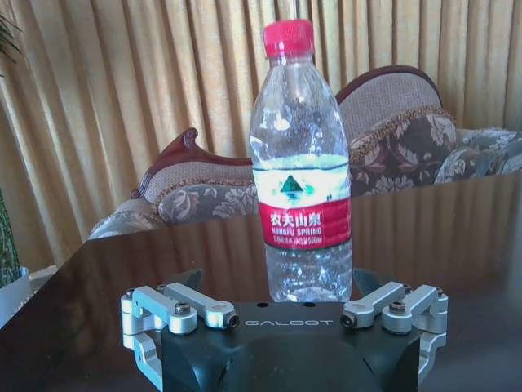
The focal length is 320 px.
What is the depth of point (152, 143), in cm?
210.0
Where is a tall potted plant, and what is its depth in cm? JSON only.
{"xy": [15, 287], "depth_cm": 148.0}
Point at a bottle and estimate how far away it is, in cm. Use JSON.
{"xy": [298, 136], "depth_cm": 20.6}
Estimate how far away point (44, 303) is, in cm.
32.1
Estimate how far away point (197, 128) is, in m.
2.085
